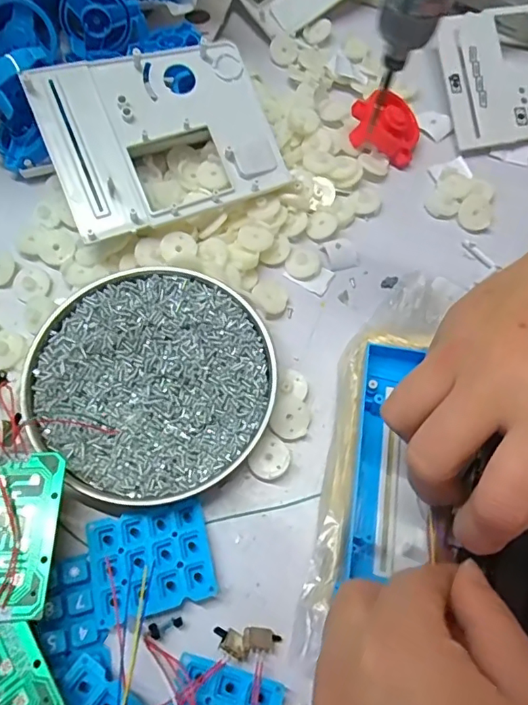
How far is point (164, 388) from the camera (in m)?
0.28
